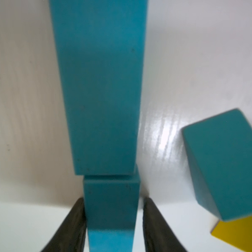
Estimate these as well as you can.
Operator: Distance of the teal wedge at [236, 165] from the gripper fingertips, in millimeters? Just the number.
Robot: 72
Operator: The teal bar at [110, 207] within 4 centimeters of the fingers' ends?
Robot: Yep
